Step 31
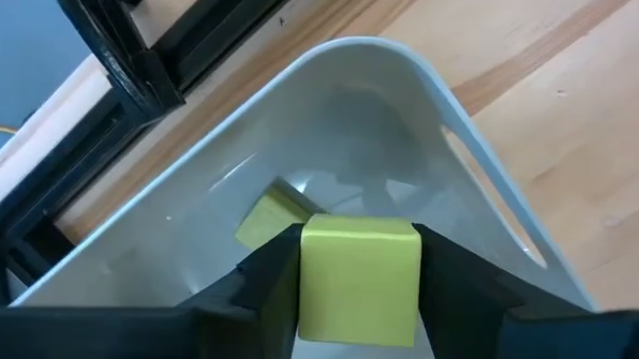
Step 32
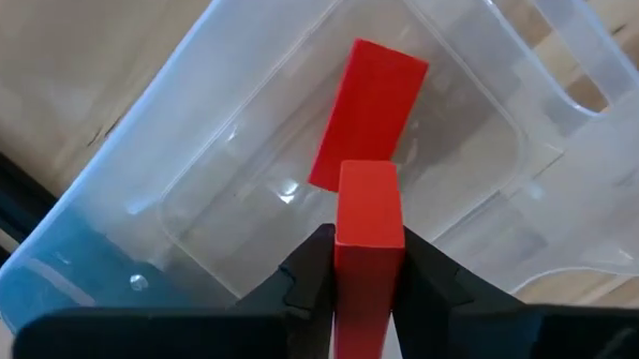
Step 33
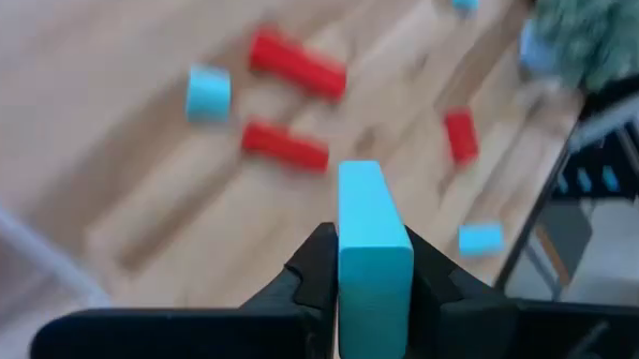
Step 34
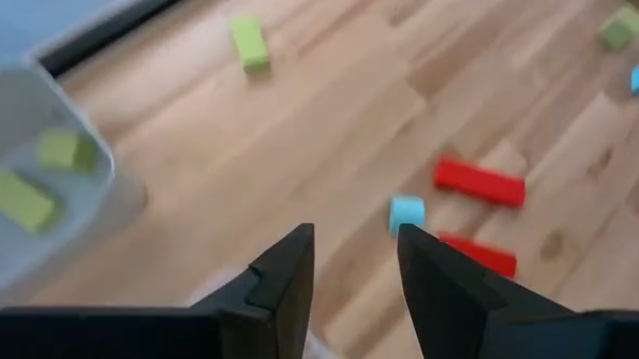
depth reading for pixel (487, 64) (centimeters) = 40.2
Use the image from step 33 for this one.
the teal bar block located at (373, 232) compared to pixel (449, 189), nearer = teal bar block located at (373, 232)
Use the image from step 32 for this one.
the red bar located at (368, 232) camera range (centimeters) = 8.1
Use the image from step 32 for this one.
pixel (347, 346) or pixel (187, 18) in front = pixel (347, 346)
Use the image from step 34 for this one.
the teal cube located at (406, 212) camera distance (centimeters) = 32.7
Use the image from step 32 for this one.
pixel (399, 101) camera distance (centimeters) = 13.9
